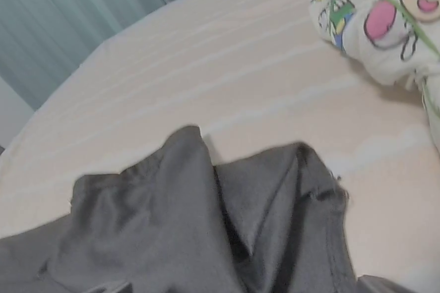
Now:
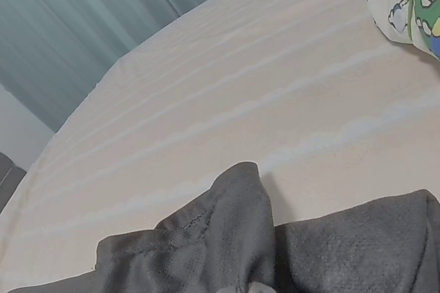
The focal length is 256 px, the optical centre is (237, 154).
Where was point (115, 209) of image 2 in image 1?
[89, 167]
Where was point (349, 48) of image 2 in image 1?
[291, 43]
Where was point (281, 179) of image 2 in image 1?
[215, 139]
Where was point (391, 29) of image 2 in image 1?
[320, 29]
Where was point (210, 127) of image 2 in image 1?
[172, 102]
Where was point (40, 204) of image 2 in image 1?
[23, 170]
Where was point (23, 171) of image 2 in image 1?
[1, 147]
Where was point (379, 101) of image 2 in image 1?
[298, 84]
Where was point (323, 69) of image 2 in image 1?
[266, 59]
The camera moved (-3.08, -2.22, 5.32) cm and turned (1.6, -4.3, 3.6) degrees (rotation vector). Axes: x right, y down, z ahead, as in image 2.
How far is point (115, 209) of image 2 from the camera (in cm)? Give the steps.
Match in image 1: (89, 167)
Lens distortion: too large to triangulate
Depth by eye ≈ 24.1 cm
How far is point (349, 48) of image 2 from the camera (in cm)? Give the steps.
Match in image 1: (291, 43)
Lens distortion: too large to triangulate
Depth by eye ≈ 21.5 cm
